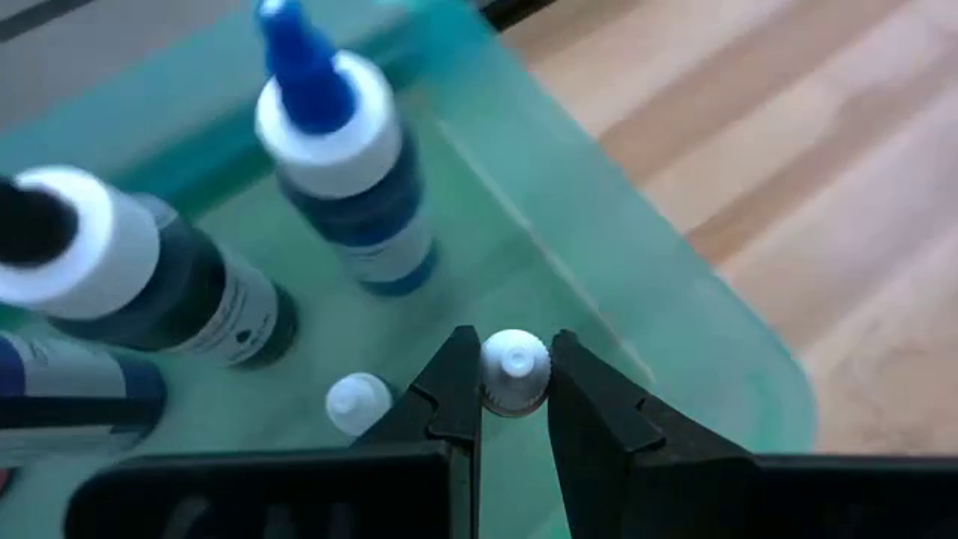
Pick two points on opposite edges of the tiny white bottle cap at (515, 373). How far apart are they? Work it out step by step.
Actual span ≈ 1.7 cm
Endpoints: (515, 330), (515, 416)
Span in the image = 416 − 330 = 86 px
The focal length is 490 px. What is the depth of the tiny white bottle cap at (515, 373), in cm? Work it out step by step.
Depth = focal length × actual span ÷ span in the image = 490 × 1.7 ÷ 86 = 9.7 cm
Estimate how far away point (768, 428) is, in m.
0.175
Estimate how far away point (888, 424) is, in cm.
17.6
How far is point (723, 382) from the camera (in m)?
0.179
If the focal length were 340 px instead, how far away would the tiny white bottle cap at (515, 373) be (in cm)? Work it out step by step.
Depth = focal length × actual span ÷ span in the image = 340 × 1.7 ÷ 86 = 6.7 cm
